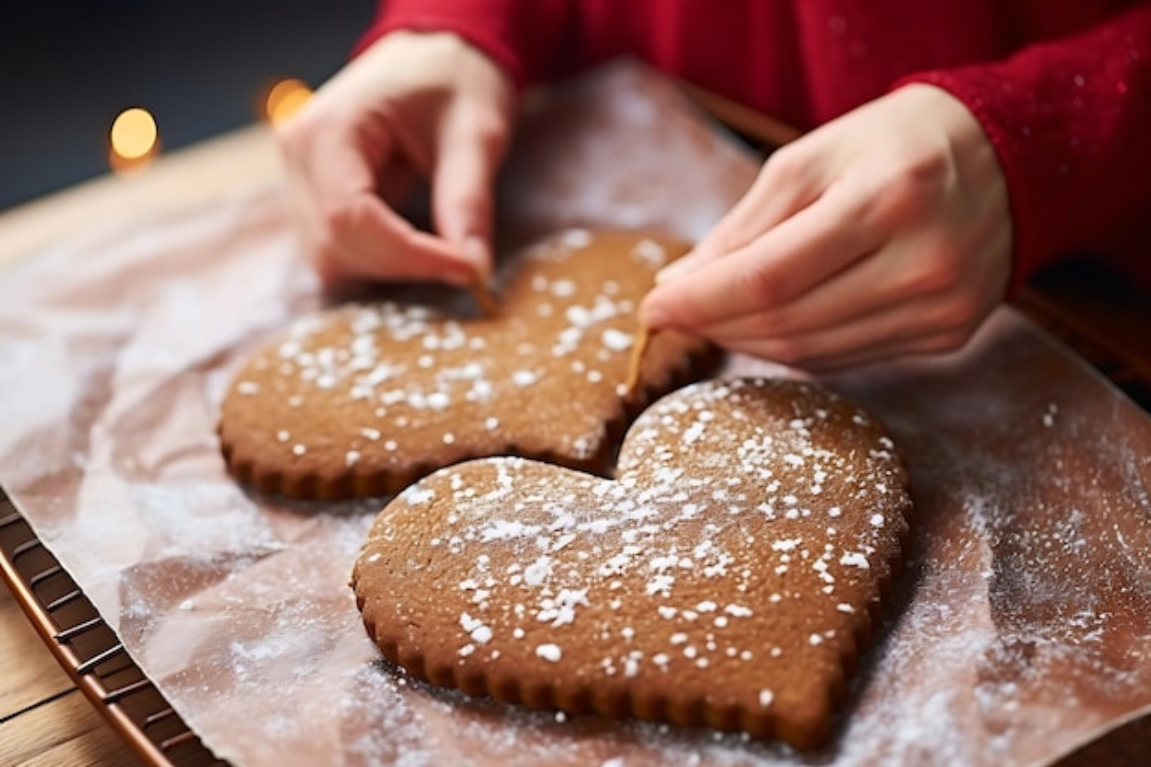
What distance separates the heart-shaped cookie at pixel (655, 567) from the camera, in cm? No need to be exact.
56 cm.

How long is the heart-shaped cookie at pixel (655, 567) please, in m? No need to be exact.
0.14 m.

